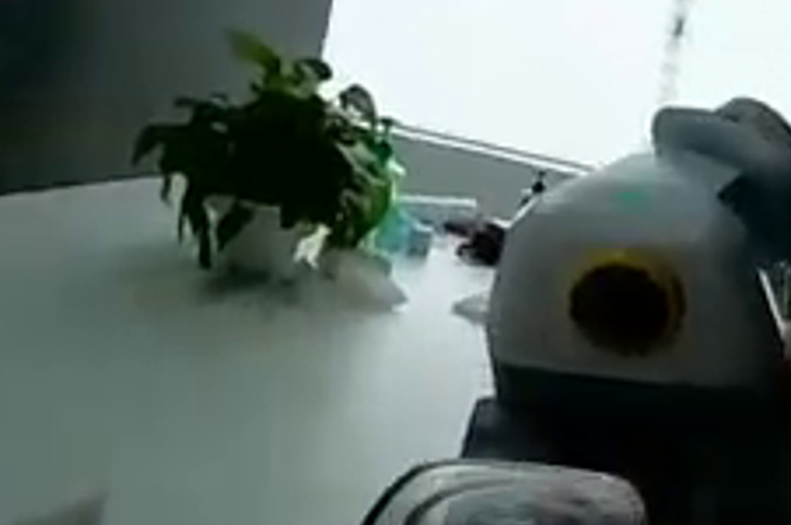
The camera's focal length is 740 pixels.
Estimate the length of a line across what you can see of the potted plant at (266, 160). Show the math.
Physical span: about 33.7 cm
Edges: (200, 99), (359, 247)
Span in pixels = sqrt((359 - 200)^2 + (247 - 99)^2) = 217 px
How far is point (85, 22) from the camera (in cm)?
287.7
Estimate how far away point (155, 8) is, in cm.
278.8
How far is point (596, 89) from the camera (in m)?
2.459
